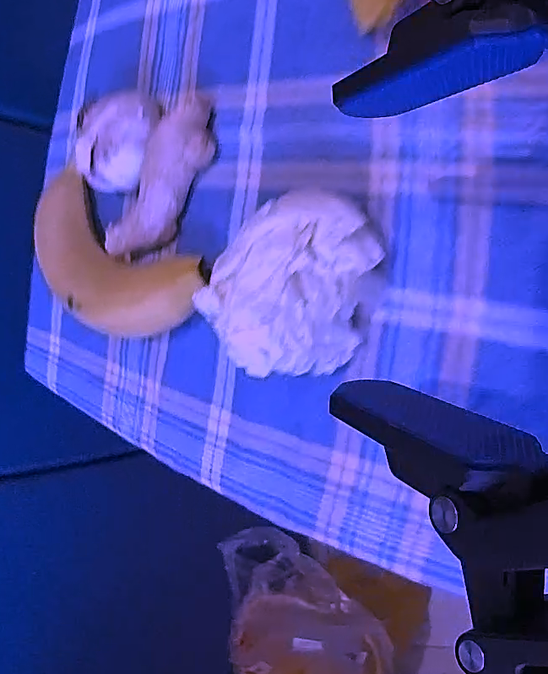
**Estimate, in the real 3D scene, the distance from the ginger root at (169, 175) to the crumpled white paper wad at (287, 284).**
10 cm

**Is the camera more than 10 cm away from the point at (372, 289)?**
yes

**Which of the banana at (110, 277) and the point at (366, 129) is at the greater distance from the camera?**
the banana at (110, 277)

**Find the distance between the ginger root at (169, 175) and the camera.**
23 cm

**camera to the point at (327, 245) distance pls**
17 cm

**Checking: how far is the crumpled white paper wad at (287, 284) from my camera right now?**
17 cm

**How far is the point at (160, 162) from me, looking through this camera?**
23 cm

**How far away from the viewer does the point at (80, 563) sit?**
49 cm

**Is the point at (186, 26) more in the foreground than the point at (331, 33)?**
no

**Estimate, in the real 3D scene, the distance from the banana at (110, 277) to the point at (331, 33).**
16 cm

